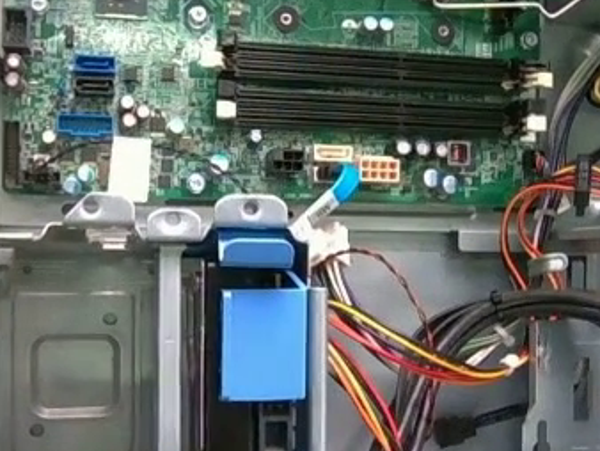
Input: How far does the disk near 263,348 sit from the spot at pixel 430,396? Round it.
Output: Around 14 centimetres
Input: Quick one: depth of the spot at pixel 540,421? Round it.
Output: Around 29 centimetres
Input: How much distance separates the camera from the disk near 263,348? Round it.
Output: Around 16 centimetres
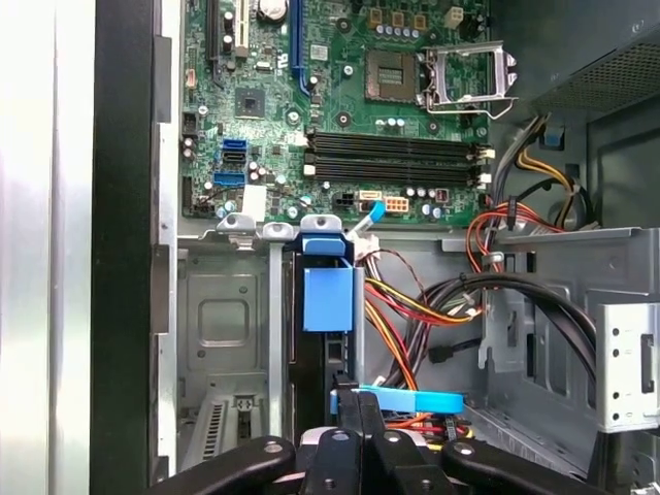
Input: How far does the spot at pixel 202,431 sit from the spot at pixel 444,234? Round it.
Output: Around 23 centimetres
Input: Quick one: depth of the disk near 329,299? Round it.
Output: Around 17 centimetres
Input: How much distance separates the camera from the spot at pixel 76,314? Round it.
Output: Around 29 centimetres
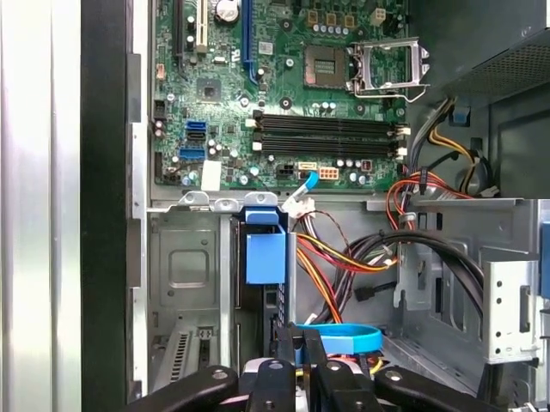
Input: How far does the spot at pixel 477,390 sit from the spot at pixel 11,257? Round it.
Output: Around 38 centimetres
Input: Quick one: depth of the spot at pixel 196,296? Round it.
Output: Around 32 centimetres
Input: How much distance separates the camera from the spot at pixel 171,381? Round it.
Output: Around 22 centimetres
